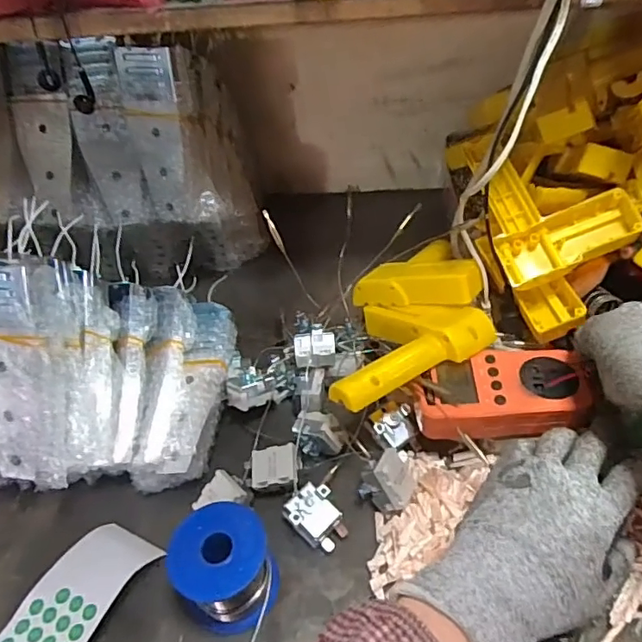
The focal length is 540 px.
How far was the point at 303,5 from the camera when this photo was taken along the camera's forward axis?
0.371 metres

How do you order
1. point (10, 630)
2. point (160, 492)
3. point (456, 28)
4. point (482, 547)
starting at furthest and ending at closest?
1. point (456, 28)
2. point (160, 492)
3. point (10, 630)
4. point (482, 547)

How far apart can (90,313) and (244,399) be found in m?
0.144

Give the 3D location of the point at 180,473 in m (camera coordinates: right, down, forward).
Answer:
(-0.112, 0.121, 0.429)

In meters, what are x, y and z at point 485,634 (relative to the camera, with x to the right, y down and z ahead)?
(0.081, 0.154, 0.264)

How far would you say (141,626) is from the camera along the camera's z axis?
1.221ft

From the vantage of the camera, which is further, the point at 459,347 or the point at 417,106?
the point at 417,106

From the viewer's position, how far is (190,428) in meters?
0.443

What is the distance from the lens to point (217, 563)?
339mm

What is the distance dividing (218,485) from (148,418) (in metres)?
0.084

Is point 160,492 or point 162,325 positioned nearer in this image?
point 160,492

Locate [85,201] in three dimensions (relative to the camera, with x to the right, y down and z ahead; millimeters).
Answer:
(-246, -125, 563)

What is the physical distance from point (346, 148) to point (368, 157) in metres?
0.032

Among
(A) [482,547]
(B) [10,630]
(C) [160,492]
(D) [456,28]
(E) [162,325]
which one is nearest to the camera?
(A) [482,547]

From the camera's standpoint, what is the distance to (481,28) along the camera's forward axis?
0.594 metres

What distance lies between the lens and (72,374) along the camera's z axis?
408 mm

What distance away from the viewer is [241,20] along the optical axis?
380 millimetres

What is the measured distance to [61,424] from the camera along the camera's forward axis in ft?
1.293

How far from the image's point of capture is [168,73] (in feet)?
1.558

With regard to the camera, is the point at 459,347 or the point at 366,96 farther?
the point at 366,96

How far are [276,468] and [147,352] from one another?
0.156 metres

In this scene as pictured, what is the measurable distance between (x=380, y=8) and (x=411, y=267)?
21.0 centimetres

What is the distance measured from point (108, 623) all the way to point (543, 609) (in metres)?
0.287
